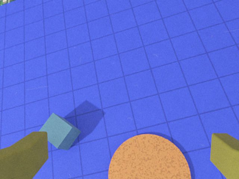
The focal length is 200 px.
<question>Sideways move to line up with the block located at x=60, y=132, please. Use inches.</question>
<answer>About 3.2 inches left, I think.</answer>
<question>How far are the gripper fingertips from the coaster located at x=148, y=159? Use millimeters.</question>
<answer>That's about 138 millimeters.</answer>
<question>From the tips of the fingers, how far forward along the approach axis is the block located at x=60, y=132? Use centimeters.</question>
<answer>The block located at x=60, y=132 is 12.9 centimeters ahead.</answer>
